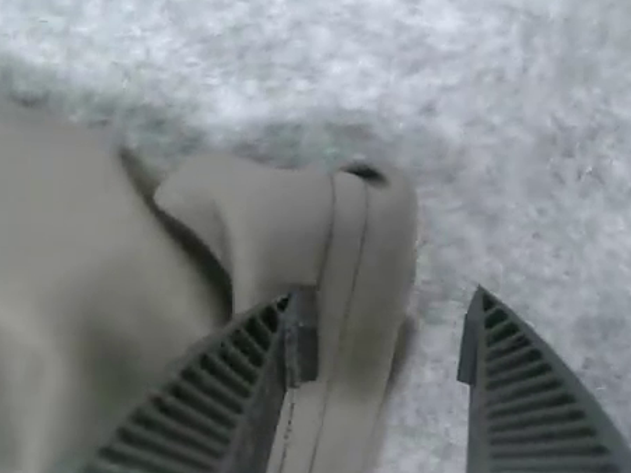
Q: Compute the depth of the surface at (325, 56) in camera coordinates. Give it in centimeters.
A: Around 16.0 centimeters
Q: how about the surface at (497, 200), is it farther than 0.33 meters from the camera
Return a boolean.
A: False
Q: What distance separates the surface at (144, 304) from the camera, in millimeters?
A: Around 146 millimeters
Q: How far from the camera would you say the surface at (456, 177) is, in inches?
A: Around 6.5 inches
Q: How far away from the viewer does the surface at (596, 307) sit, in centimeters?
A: Around 16.9 centimeters
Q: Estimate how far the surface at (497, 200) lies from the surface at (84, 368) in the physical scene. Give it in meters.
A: Around 0.108 meters
